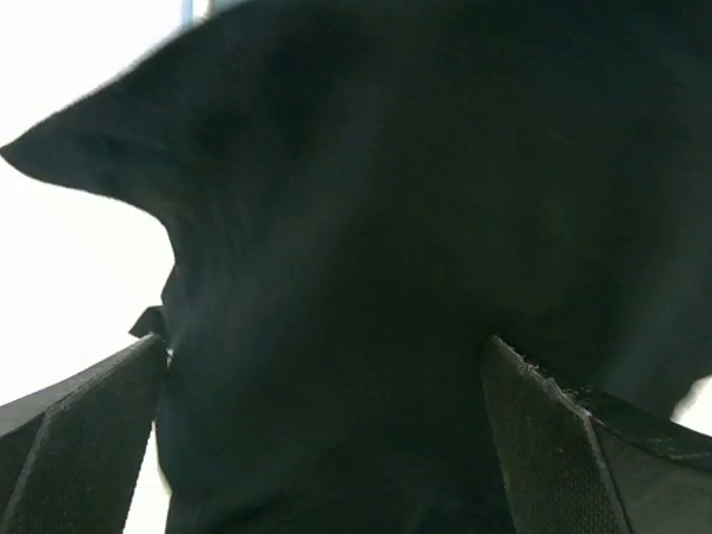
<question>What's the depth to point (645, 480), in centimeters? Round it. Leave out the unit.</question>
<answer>7</answer>
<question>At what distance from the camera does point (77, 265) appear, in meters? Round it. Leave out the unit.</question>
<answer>0.48</answer>
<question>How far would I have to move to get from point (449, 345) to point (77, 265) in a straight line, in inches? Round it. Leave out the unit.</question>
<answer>17</answer>
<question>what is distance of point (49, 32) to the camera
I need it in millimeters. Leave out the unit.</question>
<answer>566</answer>
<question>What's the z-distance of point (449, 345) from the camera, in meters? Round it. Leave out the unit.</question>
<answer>0.15</answer>
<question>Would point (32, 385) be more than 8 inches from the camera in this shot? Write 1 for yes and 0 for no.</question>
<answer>1</answer>
